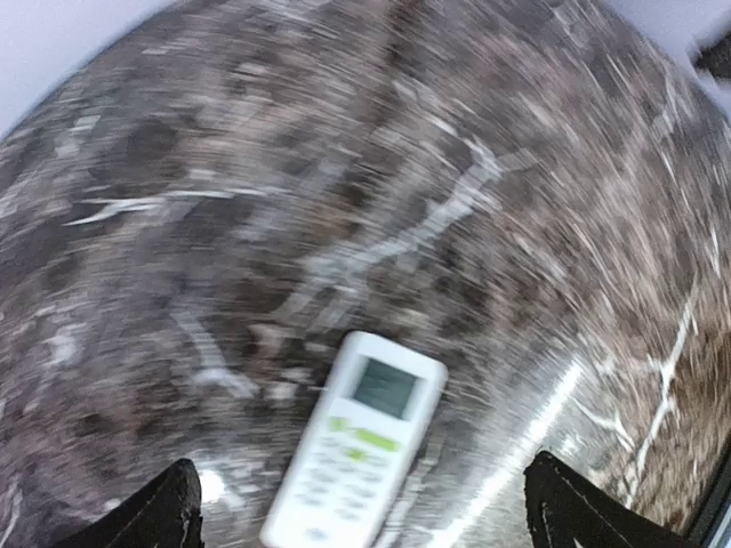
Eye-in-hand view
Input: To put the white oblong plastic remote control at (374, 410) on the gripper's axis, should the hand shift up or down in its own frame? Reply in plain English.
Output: In the gripper's frame, pointing straight at the white oblong plastic remote control at (374, 410) requires the gripper to move down.
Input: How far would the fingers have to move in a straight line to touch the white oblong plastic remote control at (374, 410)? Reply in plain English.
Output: The gap from the gripper tips to the white oblong plastic remote control is around 0.117 m.
